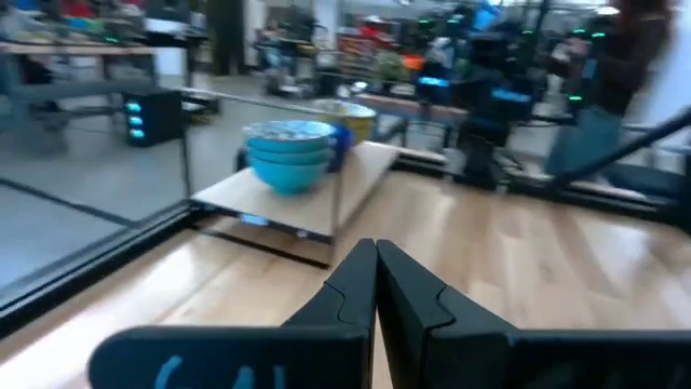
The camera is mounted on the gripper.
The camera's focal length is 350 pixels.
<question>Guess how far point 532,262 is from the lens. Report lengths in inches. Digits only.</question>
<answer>18.9</answer>
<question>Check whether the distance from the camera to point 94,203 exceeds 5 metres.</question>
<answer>No.</answer>
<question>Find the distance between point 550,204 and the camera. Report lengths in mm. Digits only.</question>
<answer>683</answer>
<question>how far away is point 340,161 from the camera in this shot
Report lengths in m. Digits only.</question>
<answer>0.577</answer>
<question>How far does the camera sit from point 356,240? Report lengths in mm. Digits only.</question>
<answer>486</answer>
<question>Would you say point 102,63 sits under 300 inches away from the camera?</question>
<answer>Yes.</answer>
